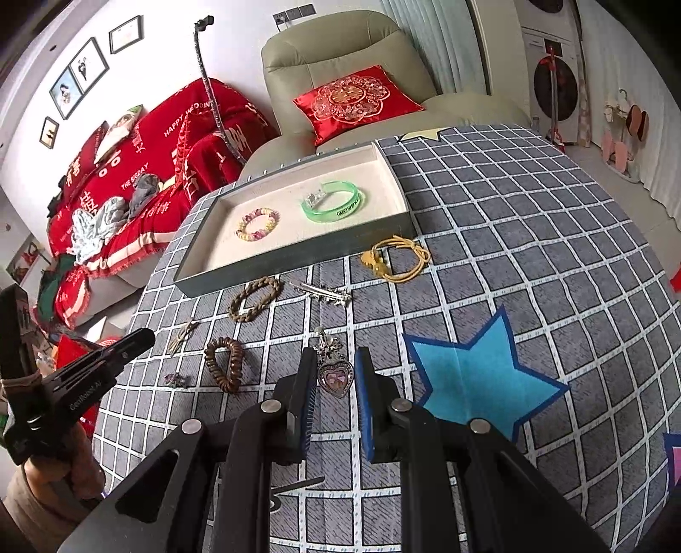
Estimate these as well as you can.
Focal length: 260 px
[request] Tell me the distance between the camera and the surface at (225, 105). Measure in meters.
[reply] roughly 1.112 m
[request] Of the surface at (120, 219) and the surface at (275, 183), is the latter farther from the camera?
[reply] no
[request] Looking at this photo, what's the depth of the surface at (217, 312) in meters?
[reply] roughly 0.279 m
[request] the surface at (385, 226) or the surface at (418, 138) nearer to camera
[reply] the surface at (385, 226)
[request] quick q: the surface at (174, 102) under 0.8 m from the cam?
[reply] no
[request] how far between the surface at (174, 102) and the surface at (275, 183)
Measure in meters.
[reply] roughly 1.451 m
